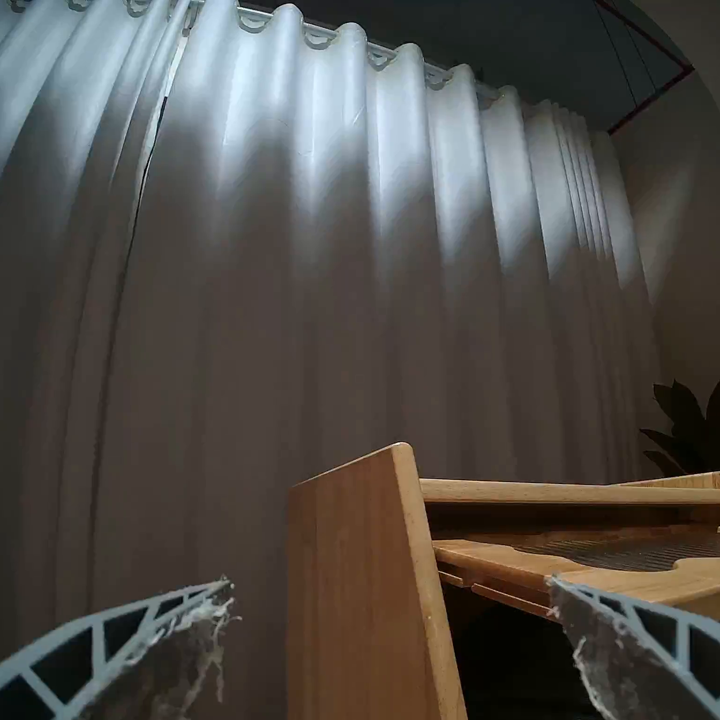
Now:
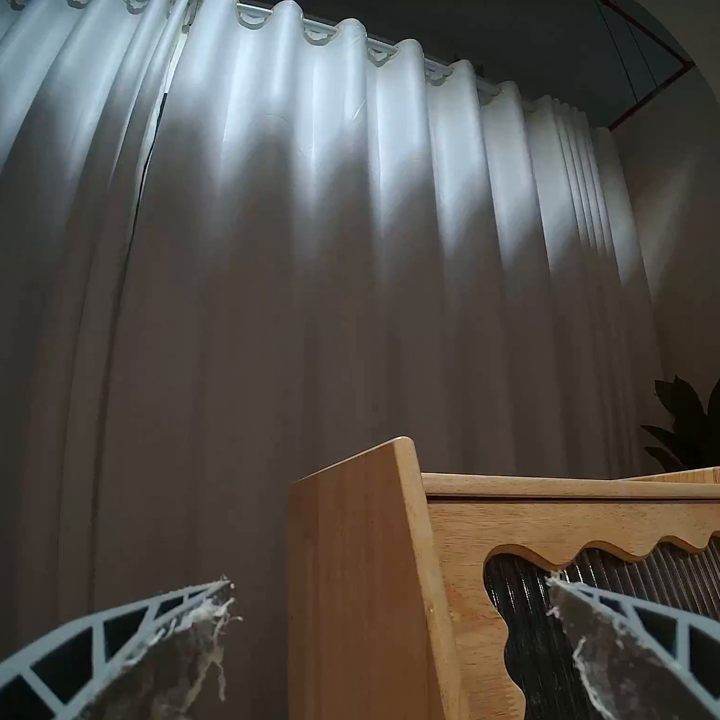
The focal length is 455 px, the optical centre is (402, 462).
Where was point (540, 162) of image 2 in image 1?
[539, 168]
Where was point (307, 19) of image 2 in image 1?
[307, 23]
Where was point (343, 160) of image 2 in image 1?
[343, 165]
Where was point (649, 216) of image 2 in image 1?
[648, 221]
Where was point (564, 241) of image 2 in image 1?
[564, 247]
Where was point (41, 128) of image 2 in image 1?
[41, 131]
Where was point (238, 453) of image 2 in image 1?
[237, 457]
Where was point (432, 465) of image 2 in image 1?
[431, 470]
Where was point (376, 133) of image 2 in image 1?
[376, 138]
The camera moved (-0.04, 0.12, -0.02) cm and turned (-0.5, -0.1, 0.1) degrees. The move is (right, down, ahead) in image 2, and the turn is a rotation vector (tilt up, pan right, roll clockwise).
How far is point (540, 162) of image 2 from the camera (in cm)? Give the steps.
In image 1: (539, 168)
Lens distortion: too large to triangulate
Depth by eye ≈ 173.9 cm
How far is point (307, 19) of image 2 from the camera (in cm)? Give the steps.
In image 1: (307, 23)
Lens distortion: too large to triangulate
Depth by eye ≈ 140.9 cm
